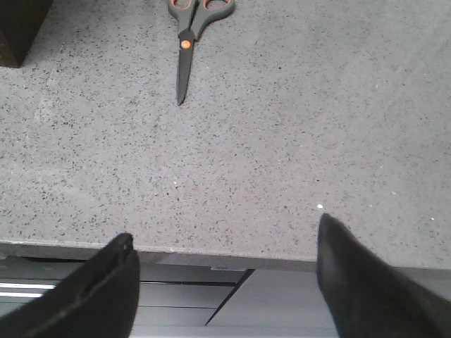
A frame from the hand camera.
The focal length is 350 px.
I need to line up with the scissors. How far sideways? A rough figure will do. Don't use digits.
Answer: left by four centimetres
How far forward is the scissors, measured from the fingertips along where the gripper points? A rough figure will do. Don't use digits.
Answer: thirty-four centimetres
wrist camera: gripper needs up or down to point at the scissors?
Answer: up
